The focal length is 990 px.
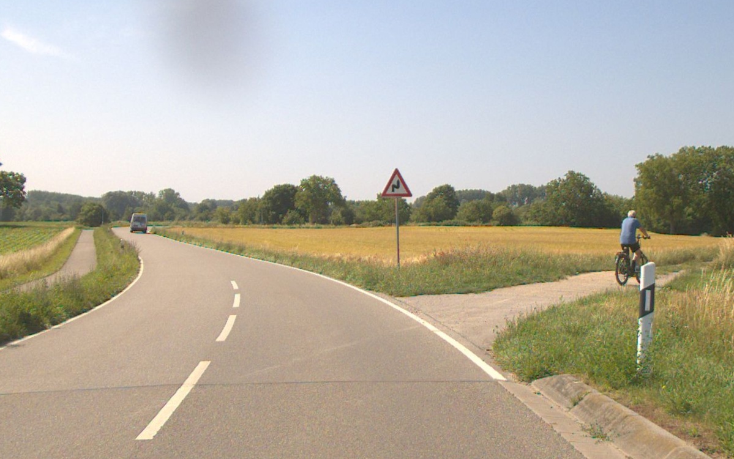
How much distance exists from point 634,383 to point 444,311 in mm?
8774

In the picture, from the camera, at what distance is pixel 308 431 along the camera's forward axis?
7.38 meters

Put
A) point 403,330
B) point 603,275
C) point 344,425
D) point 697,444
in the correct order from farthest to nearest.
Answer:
1. point 603,275
2. point 403,330
3. point 344,425
4. point 697,444

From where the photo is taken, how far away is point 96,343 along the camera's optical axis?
45.4 feet

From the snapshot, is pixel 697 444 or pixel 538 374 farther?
pixel 538 374

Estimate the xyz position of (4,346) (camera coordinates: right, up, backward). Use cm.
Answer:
(-508, -156, -1397)

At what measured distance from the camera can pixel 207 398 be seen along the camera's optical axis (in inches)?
348

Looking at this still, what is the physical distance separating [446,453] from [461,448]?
0.20 meters

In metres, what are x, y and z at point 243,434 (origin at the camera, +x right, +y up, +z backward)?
(-0.90, -1.44, -7.29)

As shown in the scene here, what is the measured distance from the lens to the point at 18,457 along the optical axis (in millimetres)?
6792

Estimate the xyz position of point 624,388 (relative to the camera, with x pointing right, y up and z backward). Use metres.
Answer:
(2.16, -1.27, -8.25)

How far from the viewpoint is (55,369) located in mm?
11168

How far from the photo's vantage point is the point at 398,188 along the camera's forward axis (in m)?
26.4

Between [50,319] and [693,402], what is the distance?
506 inches

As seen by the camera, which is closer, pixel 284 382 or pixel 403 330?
pixel 284 382

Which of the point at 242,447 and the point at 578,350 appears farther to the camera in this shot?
the point at 578,350

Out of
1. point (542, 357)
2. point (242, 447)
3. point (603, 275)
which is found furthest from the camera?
point (603, 275)

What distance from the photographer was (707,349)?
10.9 metres

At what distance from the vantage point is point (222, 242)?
2634 inches

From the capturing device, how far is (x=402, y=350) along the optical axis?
11.9 m

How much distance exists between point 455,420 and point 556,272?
17.2 m

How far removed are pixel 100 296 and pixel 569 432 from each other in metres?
17.3

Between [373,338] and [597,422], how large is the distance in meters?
6.00
